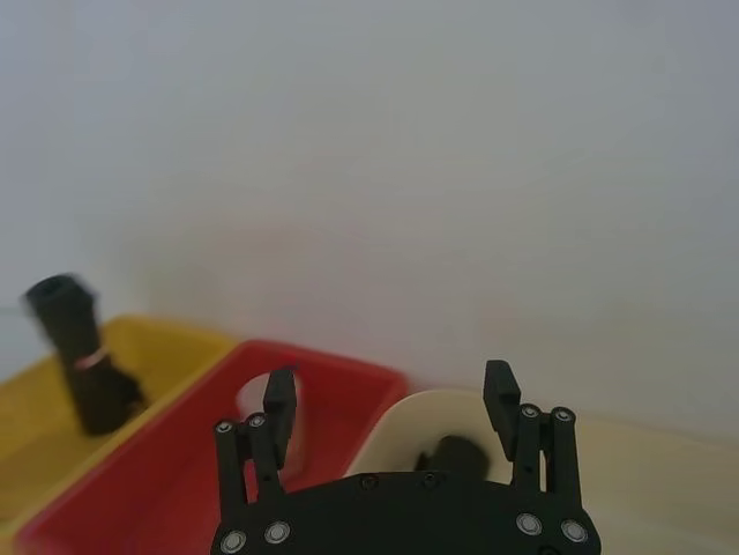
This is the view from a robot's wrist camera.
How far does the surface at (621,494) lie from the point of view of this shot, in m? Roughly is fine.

0.34

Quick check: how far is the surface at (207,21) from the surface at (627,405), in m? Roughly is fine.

0.44

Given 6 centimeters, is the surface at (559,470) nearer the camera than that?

No.

